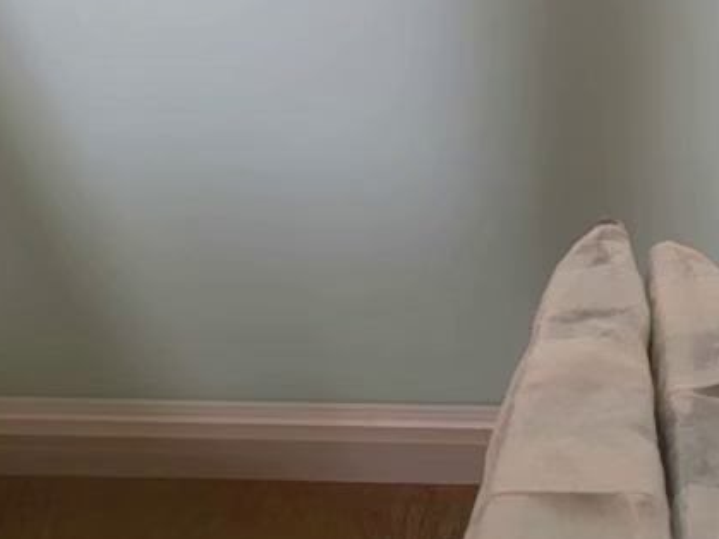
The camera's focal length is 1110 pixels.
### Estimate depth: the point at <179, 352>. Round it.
About 89 cm

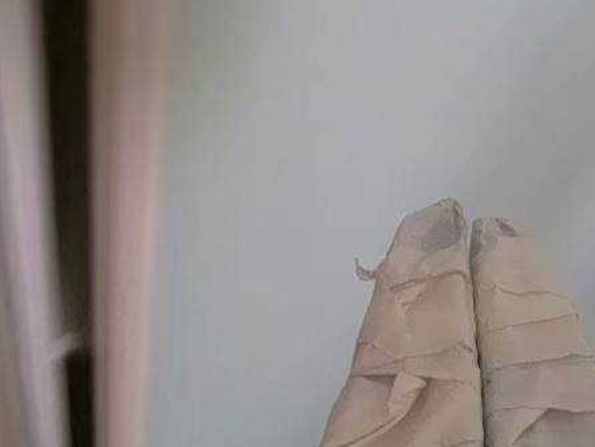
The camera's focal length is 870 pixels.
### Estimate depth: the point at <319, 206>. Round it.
About 37 cm

